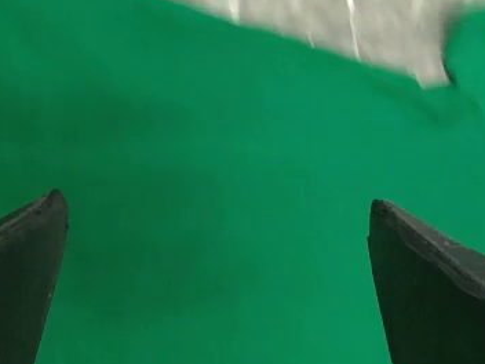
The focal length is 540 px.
Forward gap along the tool axis between gripper tips and the green cloth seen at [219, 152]? Report lengths in cm. -> 12.9
